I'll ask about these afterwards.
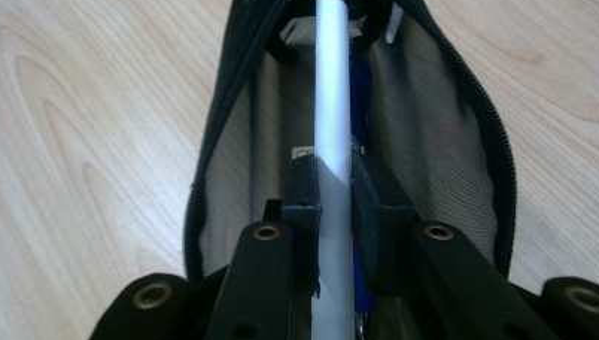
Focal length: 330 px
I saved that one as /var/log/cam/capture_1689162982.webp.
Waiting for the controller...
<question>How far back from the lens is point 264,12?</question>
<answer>approximately 10.9 cm</answer>
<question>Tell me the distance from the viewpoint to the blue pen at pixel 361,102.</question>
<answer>approximately 16.5 cm</answer>
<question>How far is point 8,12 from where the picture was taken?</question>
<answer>approximately 20.9 cm</answer>
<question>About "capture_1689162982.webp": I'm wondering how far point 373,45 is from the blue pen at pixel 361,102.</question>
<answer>approximately 3.4 cm</answer>
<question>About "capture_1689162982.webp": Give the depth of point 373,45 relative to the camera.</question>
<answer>approximately 17.2 cm</answer>
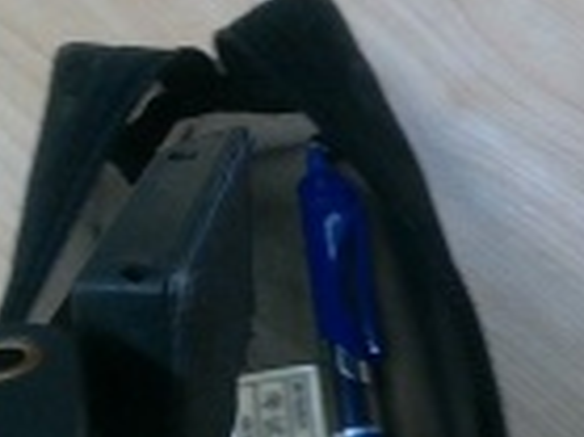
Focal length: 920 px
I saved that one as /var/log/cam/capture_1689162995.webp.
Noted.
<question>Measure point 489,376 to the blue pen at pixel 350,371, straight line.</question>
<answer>approximately 7.7 cm</answer>
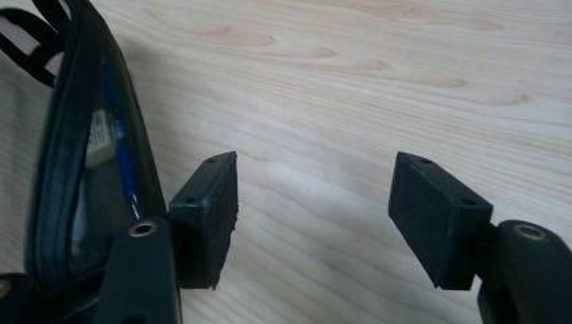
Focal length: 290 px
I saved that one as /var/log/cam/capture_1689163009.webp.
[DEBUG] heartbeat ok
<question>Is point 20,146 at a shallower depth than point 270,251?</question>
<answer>no</answer>
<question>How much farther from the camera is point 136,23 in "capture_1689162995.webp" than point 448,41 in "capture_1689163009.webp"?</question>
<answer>8.1 cm</answer>
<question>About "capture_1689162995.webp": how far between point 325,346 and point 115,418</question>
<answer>approximately 14.3 cm</answer>
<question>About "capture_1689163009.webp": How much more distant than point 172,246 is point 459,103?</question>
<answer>approximately 10.9 cm</answer>
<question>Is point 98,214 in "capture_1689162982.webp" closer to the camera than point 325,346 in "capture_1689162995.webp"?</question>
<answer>yes</answer>
